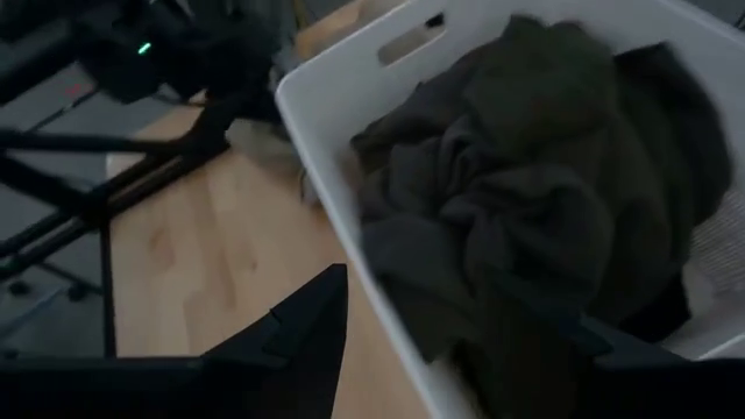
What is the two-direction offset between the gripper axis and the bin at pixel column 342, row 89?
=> Left by 4.6 centimeters, up by 3.8 centimeters.
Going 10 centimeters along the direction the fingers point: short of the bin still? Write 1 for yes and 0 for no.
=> 1
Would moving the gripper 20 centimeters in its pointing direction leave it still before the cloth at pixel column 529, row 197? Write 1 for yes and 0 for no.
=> 0
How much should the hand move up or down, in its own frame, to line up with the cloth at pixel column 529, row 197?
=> Down by 2.5 centimeters.
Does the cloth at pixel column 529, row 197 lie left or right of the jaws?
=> Right.
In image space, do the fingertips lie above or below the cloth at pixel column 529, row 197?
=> Below.
